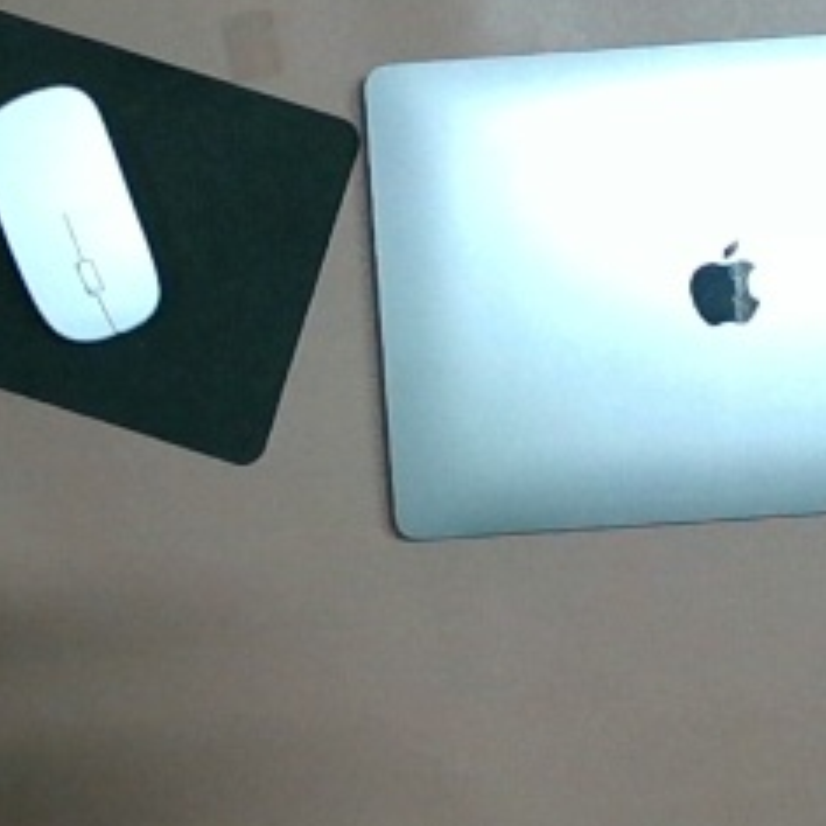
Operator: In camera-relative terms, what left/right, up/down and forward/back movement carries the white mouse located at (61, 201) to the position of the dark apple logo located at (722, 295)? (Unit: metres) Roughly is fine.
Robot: Right 0.29 m, down 0.04 m, forward 0.01 m.
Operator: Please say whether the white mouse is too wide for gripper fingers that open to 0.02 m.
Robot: Yep.
